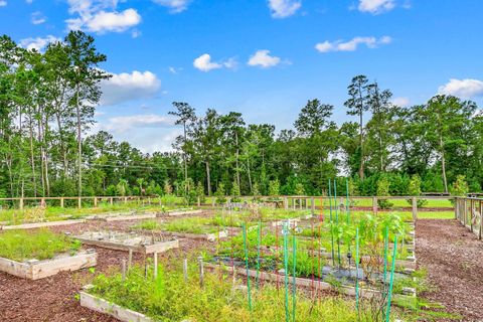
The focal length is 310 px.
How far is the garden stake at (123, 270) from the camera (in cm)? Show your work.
Edge pixels: (123, 258), (123, 280)
Real span ≈ 26.6 cm
Apparent span = 280 - 258 = 22 px
Distance = focal length · real span / apparent span = 310 · 26.6 / 22 = 374.8 cm
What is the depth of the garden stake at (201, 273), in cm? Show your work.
Edge pixels: (200, 256), (202, 286)
Real span ≈ 33.4 cm
Apparent span = √((202 - 200)² + (286 - 256)²) = 30 px
Distance = focal length · real span / apparent span = 310 · 33.4 / 30 = 345.1 cm
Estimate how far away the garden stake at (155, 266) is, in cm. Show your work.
Edge pixels: (155, 251), (155, 278)
Real span ≈ 31.4 cm
Apparent span = 278 - 251 = 27 px
Distance = focal length · real span / apparent span = 310 · 31.4 / 27 = 360.5 cm
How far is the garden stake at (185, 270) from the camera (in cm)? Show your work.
Edge pixels: (185, 257), (185, 281)
Real span ≈ 26.5 cm
Apparent span = 281 - 257 = 24 px
Distance = focal length · real span / apparent span = 310 · 26.5 / 24 = 342.3 cm
